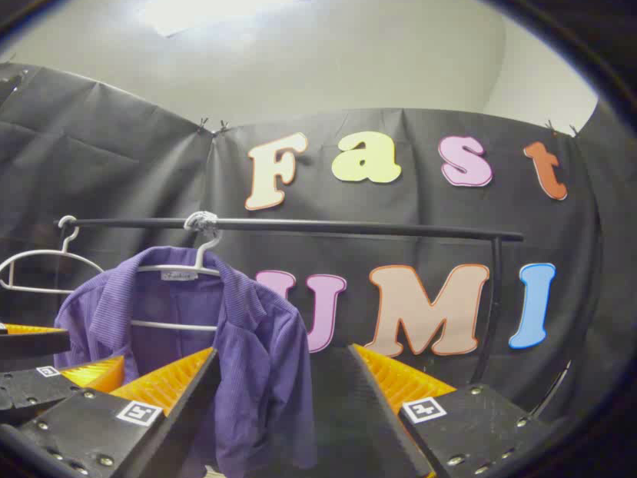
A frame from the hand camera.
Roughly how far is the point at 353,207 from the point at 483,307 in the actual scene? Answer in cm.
approx. 54.5 cm
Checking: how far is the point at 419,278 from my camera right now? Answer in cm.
approx. 64.9 cm
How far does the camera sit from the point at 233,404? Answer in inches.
approx. 10.9 in
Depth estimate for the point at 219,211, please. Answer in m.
approx. 0.974 m
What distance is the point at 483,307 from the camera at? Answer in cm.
approx. 57.0 cm
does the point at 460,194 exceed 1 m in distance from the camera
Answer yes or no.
no
